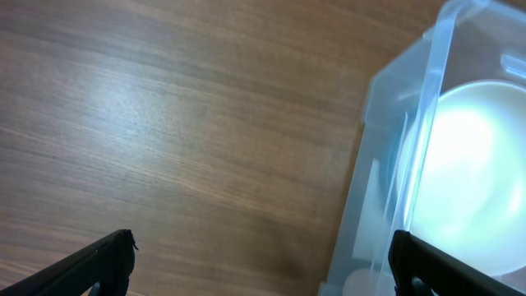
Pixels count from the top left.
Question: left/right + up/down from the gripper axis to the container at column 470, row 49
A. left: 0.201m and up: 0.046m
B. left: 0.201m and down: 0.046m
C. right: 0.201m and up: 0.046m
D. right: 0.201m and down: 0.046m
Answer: C

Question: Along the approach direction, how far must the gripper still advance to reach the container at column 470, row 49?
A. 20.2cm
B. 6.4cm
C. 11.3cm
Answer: A

